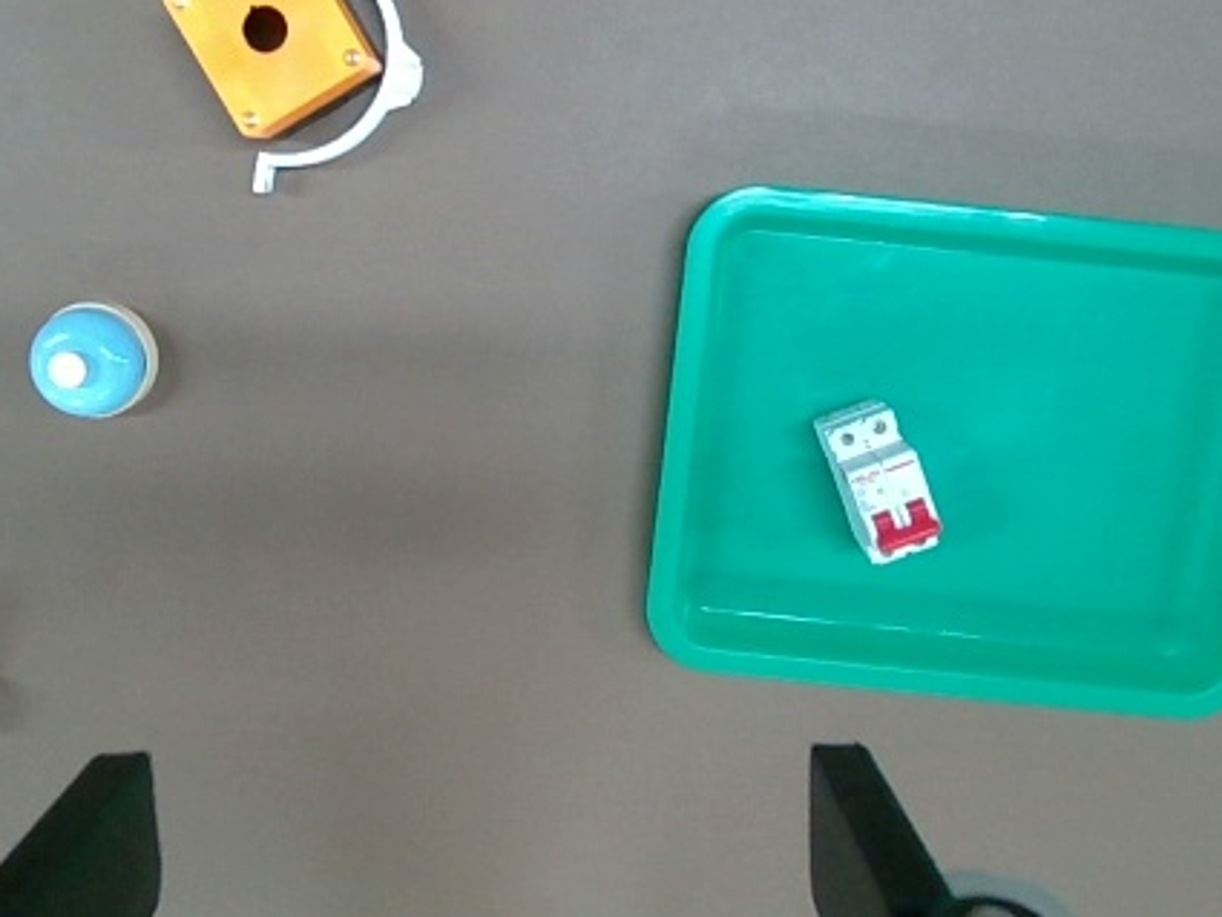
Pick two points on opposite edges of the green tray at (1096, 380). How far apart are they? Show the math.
True span ≈ 25.8 cm
Edges: (967, 694), (1013, 213)
Span in the image = √((1013 - 967)² + (694 - 213)²) = 483 px
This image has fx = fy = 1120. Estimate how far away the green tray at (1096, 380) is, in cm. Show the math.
Distance from the camera = focal length × true span / span in the image = 1120 × 25.8 / 483 = 59.8 cm
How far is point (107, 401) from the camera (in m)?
0.590
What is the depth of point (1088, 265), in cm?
58.5
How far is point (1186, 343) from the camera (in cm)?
59.0
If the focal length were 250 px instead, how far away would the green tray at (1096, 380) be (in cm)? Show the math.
Distance from the camera = focal length × true span / span in the image = 250 × 25.8 / 483 = 13.4 cm
